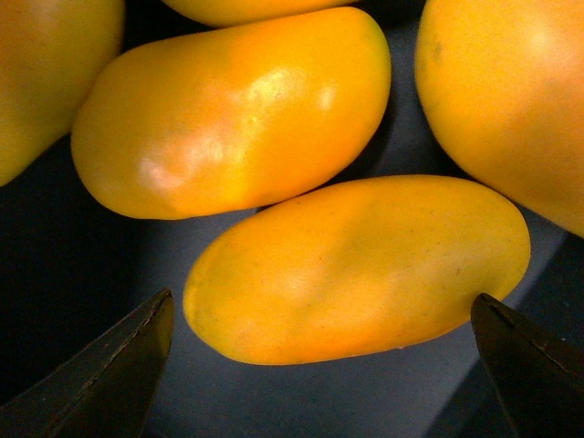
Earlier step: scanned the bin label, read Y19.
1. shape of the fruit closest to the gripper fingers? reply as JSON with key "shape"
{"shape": "elongated oval"}
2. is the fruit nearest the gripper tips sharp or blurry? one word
Sharp
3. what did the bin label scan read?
It read Y19
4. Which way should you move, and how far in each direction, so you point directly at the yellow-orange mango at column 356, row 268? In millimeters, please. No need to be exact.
right by 9, up by 10
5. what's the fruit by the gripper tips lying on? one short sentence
It's lying on a dark grey surface.
